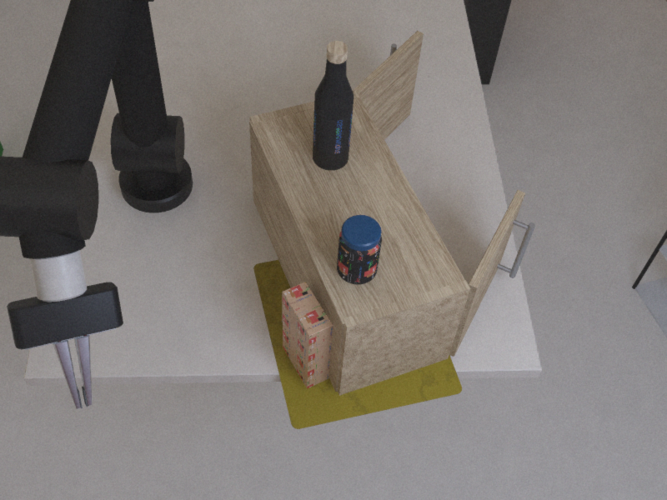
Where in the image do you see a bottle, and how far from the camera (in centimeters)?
(333, 112), 124.5 centimeters

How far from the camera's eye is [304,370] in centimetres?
132.3

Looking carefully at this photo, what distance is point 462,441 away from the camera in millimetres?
2258

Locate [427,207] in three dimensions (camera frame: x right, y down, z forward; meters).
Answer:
(0.181, -0.083, 1.596)

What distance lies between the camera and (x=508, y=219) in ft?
4.292

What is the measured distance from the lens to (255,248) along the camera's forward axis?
152.0cm

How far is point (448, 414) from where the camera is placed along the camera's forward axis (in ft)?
7.554

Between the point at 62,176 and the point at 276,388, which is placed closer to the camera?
the point at 62,176

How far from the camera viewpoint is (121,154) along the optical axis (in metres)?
1.454

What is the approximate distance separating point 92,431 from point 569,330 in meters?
1.408

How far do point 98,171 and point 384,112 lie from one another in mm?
571

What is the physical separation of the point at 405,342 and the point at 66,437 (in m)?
1.292

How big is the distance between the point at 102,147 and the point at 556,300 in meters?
1.501

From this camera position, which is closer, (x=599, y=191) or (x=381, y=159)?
(x=381, y=159)

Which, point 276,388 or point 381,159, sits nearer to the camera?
point 381,159

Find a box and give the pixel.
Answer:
(306,334)

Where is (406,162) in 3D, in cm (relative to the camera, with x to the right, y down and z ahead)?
(14.7, -17.7, 166.3)

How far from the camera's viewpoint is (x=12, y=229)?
3.401 ft

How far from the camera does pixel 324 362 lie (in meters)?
1.313

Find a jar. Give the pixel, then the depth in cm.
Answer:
(358,249), 114.9 cm
